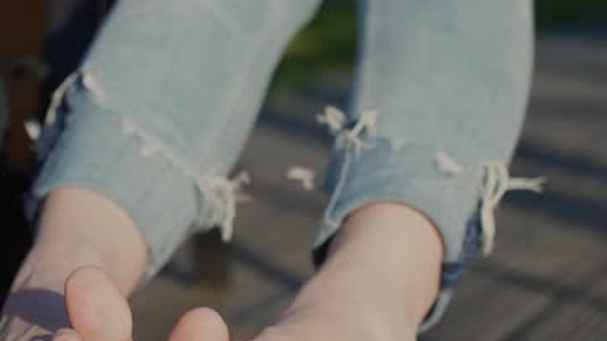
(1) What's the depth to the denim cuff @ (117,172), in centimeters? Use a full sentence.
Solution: Measured from the camera, the denim cuff @ (117,172) is 125.2 cm away.
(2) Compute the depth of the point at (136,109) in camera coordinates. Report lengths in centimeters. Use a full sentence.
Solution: The point at (136,109) sits 127.2 cm from the camera.
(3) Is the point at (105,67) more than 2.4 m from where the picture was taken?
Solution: No
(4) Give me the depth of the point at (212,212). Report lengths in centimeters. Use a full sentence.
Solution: Along the camera's viewing axis, the point at (212,212) is 132.2 cm out.
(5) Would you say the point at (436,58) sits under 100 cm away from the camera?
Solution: No
